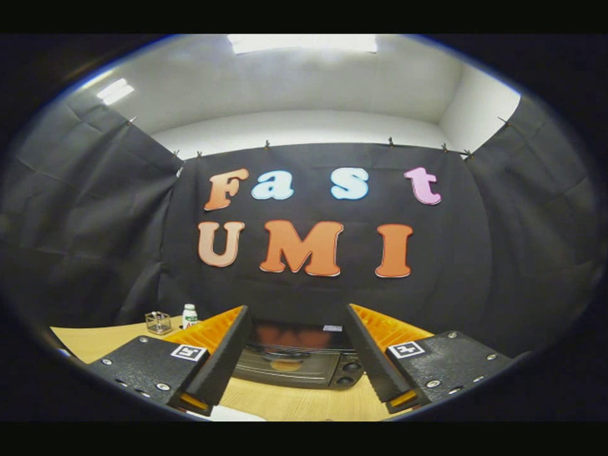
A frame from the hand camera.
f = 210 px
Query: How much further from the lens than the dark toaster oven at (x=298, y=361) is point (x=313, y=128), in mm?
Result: 1616 mm.
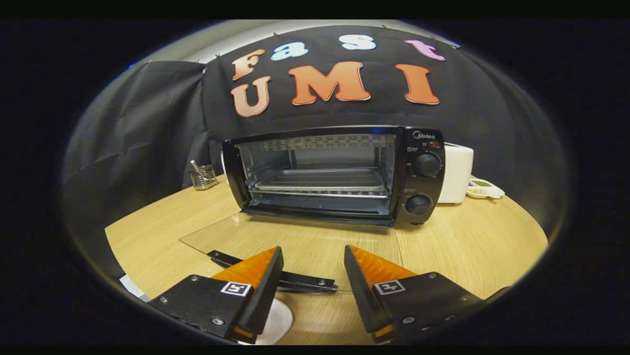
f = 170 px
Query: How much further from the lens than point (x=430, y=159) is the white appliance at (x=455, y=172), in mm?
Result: 80 mm.
